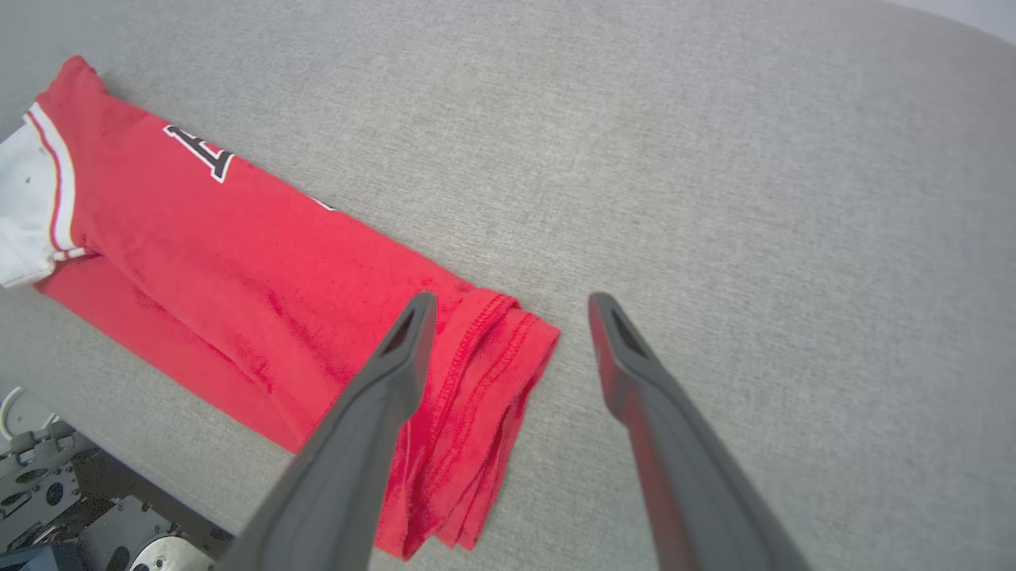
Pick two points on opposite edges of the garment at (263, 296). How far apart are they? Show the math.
Actual size: about 12.9 cm
Edges: (206, 399), (317, 201)
Size in pixels = sqrt((317 - 206)^2 + (399 - 201)^2) = 227 px
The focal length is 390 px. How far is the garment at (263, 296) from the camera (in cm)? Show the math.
Distance from the camera = focal length * actual size / size in pixels = 390 * 12.9 / 227 = 22.2 cm
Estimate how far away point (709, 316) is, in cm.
20.3
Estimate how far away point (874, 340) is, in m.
0.193
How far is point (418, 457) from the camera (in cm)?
18.0
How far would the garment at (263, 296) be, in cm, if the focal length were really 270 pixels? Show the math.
Distance from the camera = focal length * actual size / size in pixels = 270 * 12.9 / 227 = 15.3 cm
